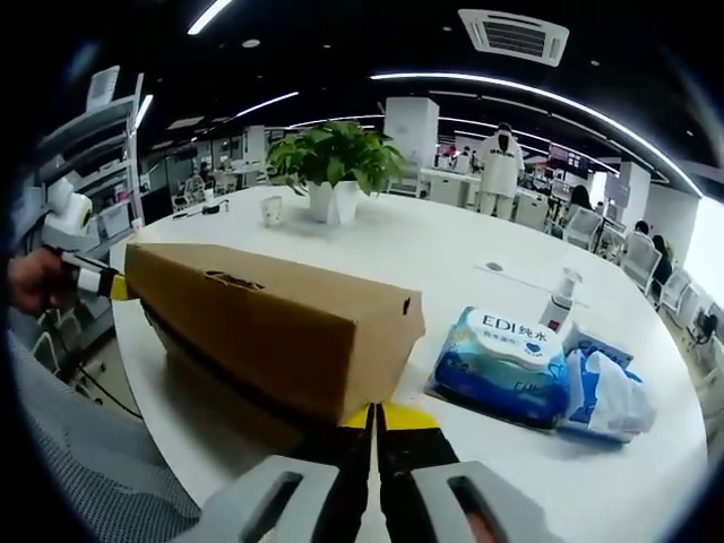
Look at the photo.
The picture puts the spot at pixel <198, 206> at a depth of 105.5 centimetres.
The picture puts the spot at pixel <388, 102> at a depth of 411.5 centimetres.
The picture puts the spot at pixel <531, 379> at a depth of 17.3 centimetres.
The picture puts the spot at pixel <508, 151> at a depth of 197.7 centimetres.
